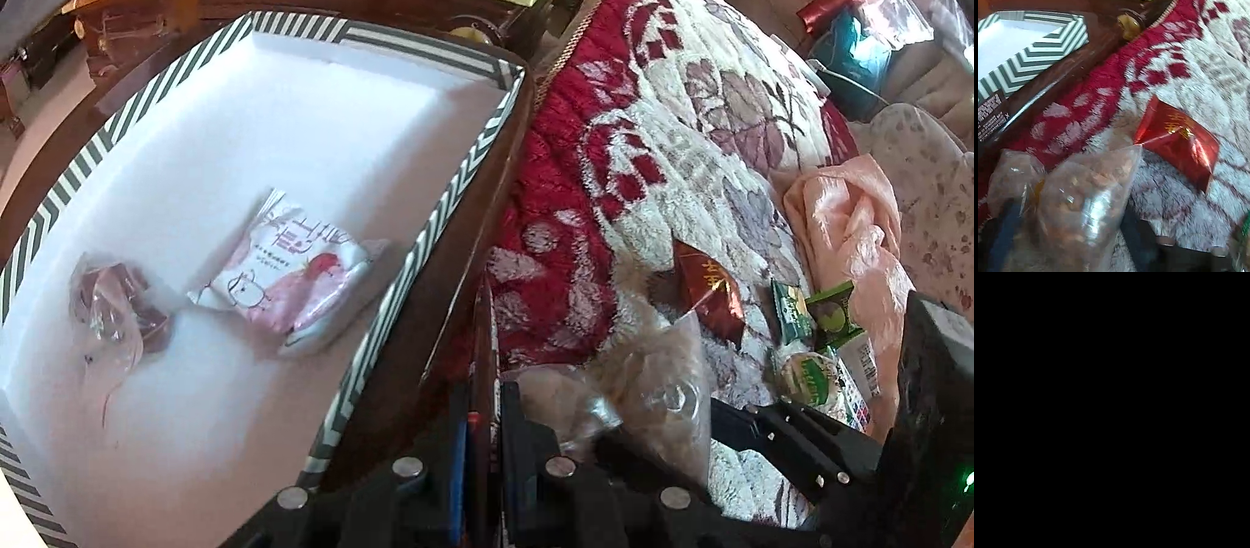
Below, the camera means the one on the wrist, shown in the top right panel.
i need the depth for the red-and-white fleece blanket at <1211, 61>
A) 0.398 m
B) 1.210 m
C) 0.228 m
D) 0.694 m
C) 0.228 m
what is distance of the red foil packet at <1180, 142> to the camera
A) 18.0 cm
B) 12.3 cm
B) 12.3 cm
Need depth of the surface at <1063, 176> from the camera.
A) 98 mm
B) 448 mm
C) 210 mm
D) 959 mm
A) 98 mm
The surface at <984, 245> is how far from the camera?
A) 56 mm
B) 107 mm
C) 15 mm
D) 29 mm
A) 56 mm
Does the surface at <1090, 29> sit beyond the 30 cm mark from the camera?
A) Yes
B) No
B) No
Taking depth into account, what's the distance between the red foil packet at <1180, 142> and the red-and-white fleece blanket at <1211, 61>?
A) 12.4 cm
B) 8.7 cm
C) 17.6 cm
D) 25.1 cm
C) 17.6 cm
